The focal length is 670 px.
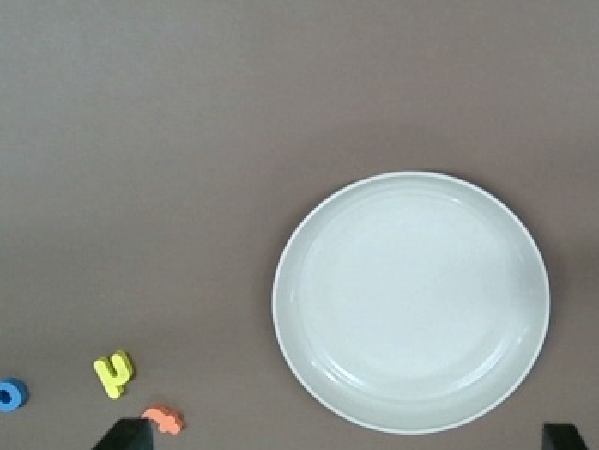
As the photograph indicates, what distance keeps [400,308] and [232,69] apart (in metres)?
0.212

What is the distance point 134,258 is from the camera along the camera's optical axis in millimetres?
520

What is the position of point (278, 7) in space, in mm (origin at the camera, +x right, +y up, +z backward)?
(-14, 150, -460)

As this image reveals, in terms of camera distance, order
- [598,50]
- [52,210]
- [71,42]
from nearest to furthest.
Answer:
[598,50], [71,42], [52,210]

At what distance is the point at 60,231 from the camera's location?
1.718ft

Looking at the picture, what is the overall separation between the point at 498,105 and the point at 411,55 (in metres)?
0.071

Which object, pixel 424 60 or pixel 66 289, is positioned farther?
pixel 66 289

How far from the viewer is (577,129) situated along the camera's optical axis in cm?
44.6

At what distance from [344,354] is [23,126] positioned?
0.287 metres

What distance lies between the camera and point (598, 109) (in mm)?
441

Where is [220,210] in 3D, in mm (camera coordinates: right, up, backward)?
(-56, 11, -501)

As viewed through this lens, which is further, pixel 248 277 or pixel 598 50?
pixel 248 277

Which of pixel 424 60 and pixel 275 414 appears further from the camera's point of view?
pixel 275 414

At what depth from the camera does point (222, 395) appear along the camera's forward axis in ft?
1.759

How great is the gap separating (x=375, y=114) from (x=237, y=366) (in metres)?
0.221

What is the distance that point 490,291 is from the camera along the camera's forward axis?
47.9cm

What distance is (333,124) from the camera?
1.552 ft

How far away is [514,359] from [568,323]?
50 millimetres

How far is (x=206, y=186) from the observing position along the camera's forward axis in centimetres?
49.8

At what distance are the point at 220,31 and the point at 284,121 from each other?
0.075m

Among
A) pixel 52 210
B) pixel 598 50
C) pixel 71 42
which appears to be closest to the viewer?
pixel 598 50

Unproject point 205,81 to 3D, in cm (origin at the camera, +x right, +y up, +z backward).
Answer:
(-6.6, 10.2, -48.0)

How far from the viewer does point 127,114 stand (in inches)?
19.47
